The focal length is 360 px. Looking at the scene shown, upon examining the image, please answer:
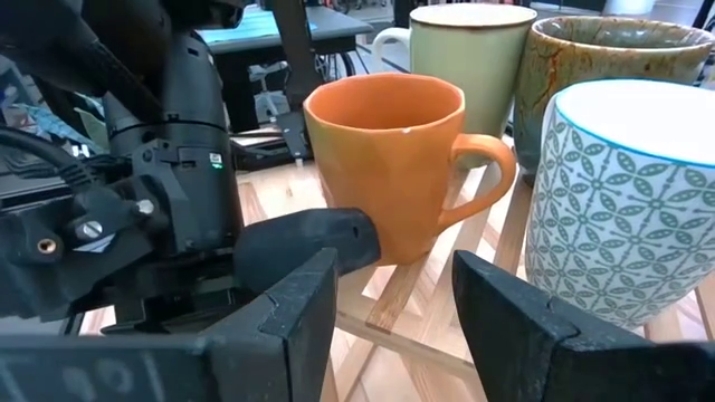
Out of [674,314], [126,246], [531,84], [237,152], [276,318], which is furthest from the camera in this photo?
[237,152]

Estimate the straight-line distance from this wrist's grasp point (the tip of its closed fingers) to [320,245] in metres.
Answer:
0.046

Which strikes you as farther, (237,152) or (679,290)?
(237,152)

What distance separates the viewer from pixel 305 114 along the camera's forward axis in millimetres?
195

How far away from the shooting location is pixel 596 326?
0.061 metres

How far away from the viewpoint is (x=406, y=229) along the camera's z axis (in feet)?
0.707

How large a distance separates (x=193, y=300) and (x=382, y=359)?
0.257 meters

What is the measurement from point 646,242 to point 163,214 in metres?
0.198

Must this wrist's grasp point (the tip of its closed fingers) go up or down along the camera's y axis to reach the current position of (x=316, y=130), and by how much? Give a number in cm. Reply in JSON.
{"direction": "up", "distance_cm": 5.6}

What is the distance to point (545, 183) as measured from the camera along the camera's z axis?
0.174 m

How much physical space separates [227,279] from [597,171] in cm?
16.2

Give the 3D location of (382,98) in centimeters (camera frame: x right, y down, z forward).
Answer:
(1.2, -6.9, 23.9)

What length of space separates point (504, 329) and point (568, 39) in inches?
10.66

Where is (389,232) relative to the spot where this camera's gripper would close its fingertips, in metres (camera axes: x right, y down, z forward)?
(0.004, -0.001, 0.106)

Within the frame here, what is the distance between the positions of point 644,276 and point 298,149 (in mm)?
634

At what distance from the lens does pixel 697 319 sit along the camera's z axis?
0.645ft

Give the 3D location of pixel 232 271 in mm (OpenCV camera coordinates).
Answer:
(-60, 32, 166)

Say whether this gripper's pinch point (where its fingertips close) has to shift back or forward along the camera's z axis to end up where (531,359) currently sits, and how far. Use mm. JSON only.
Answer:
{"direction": "back", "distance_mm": 44}

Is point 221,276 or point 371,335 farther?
point 371,335

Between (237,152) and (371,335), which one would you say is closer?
(371,335)

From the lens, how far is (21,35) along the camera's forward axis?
0.124 metres

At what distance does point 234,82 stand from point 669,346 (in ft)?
3.582

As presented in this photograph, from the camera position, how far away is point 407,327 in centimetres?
20.1

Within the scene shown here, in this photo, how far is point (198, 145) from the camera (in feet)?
0.561

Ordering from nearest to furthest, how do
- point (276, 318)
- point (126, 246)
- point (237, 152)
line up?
point (276, 318)
point (126, 246)
point (237, 152)

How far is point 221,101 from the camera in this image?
19.2 cm

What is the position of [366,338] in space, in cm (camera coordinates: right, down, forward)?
(0.2, 8.0, 21.2)
